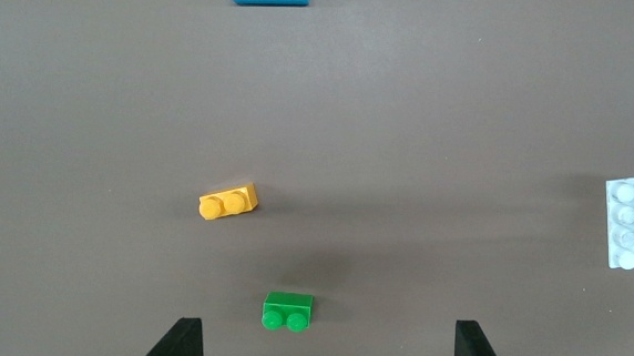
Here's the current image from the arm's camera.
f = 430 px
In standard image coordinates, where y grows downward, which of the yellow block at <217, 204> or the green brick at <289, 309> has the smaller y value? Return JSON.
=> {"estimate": "the yellow block"}
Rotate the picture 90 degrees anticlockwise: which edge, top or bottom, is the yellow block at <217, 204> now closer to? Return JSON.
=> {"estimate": "bottom"}
